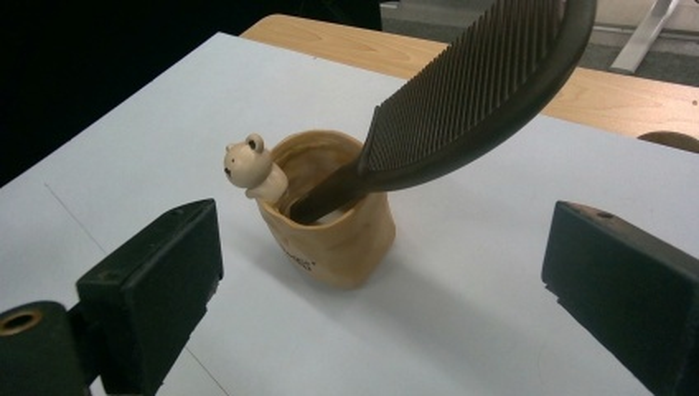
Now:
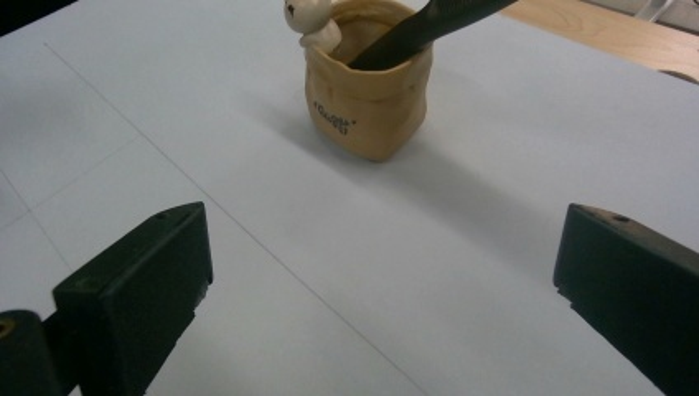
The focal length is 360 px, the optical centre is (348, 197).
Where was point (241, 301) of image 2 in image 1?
out of view
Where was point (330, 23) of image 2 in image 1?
[273, 171]
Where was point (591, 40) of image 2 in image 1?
[572, 106]
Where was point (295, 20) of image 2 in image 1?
[235, 180]
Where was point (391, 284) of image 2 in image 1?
out of view
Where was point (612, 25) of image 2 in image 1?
[593, 85]
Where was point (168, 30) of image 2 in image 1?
[153, 155]
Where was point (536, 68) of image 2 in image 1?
[513, 153]
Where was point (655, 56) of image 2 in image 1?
[644, 116]
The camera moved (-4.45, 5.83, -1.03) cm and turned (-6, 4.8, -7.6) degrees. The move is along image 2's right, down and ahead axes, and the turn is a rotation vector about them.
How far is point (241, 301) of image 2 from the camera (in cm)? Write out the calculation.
Same point in image 1: out of view, so can't triangulate
Estimated depth: about 20.8 cm
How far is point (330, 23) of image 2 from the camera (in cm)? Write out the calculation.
Same point in image 1: (273, 171)
Lens distortion: small
Corrected for the turn = (273, 171) rotated by (6, -4.8, 7.6) degrees = (246, 120)
Parallax in y = 120 - 23 = 97 px
Pixels from centre = 120 - 197 = -77 px
Depth = (focal length * move down - pixels from centre * move ahead) / parallax = (360 * 5.83 - (-77) * (-1.03)) / 97 = (2098.8 - 79.31) / 97 = 2019.49 / 97 = 20.8 cm
